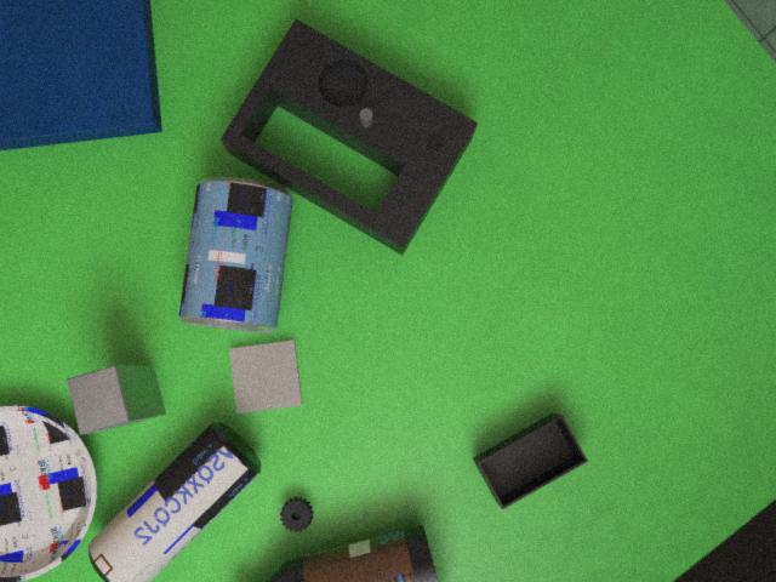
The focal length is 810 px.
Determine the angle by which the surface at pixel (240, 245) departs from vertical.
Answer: 76°.
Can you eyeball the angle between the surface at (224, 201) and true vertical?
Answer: 79°.
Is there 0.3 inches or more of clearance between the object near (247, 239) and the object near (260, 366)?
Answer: Yes.
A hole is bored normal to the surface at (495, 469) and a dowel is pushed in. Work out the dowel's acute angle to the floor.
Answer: 90°.
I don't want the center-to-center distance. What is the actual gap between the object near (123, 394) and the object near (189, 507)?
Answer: 1.3 inches.
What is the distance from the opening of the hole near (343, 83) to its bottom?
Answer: 0.6 inches.
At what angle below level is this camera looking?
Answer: 84°.
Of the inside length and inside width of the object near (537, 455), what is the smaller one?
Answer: 1.4 inches.
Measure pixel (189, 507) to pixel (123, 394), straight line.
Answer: 3.9 inches.
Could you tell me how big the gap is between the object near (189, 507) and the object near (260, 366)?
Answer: 0.5 inches.
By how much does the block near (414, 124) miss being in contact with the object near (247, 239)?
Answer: 0.3 inches.
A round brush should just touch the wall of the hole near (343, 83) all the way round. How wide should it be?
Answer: 1.5 inches.
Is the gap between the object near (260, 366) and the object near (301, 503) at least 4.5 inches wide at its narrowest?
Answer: No.
